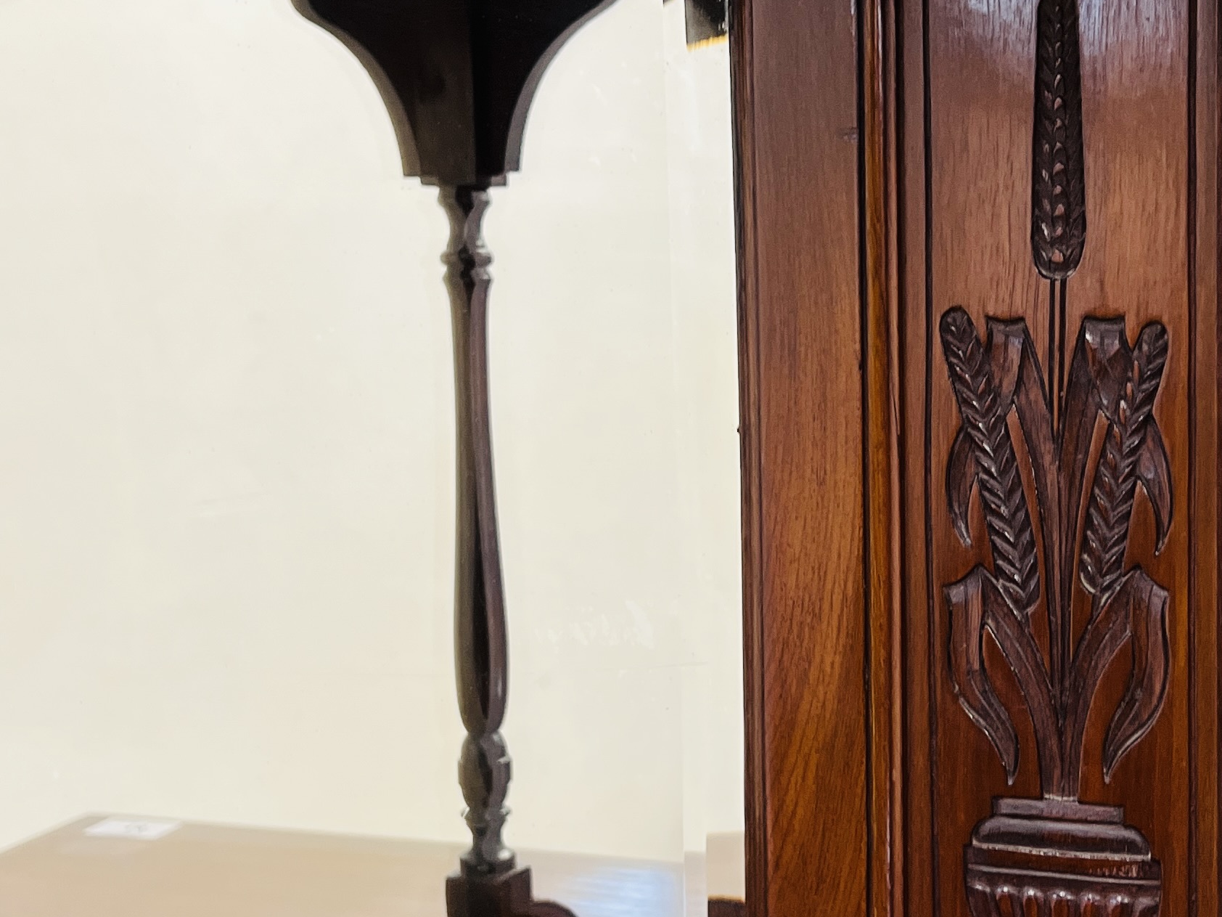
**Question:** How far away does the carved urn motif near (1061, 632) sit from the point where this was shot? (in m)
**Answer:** Around 0.751 metres.

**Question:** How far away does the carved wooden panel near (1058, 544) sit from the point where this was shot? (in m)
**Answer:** Around 0.752 metres.

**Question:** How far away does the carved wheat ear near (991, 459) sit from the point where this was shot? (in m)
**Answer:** Around 0.754 metres.

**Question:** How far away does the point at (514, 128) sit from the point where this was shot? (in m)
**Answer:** Around 0.804 metres.

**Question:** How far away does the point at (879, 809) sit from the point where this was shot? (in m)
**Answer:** Around 0.768 metres.

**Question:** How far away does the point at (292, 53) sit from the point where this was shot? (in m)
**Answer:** Around 0.832 metres.

